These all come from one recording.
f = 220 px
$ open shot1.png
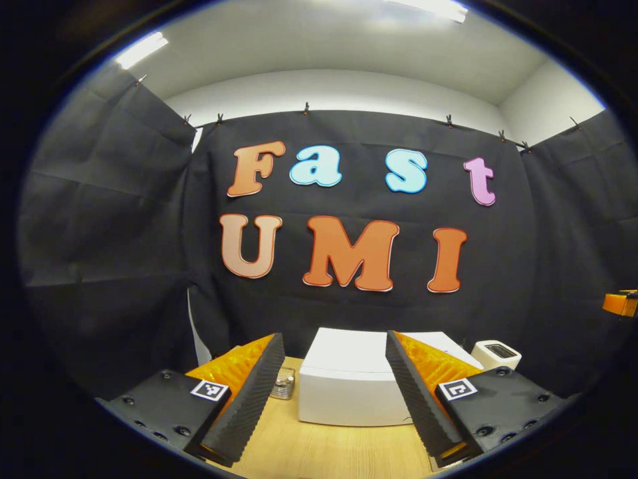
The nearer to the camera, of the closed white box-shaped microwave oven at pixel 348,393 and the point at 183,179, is the closed white box-shaped microwave oven at pixel 348,393.
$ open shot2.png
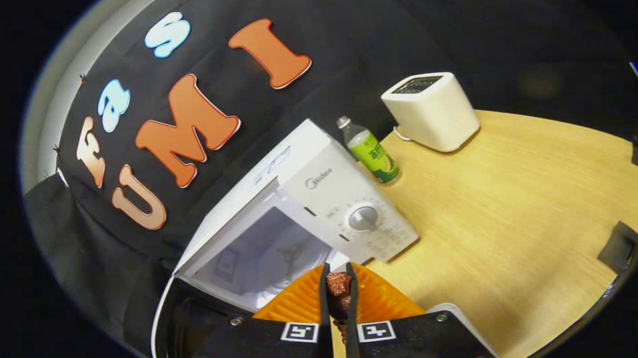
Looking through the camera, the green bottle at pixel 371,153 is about 44.9 centimetres away.
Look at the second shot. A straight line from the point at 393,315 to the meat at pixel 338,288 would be 3.9 centimetres long.
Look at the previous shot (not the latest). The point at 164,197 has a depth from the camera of 89.7 centimetres.
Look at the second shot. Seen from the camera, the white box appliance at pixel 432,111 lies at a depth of 36.1 centimetres.
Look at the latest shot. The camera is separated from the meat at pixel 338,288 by 10.6 centimetres.
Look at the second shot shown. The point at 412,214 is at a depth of 38.2 centimetres.
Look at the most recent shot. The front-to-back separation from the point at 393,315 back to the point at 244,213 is 20.0 centimetres.
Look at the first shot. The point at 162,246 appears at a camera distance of 87.0 centimetres.
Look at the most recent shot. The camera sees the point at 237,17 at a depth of 50.8 centimetres.
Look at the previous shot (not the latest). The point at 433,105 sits 87.1 centimetres from the camera.
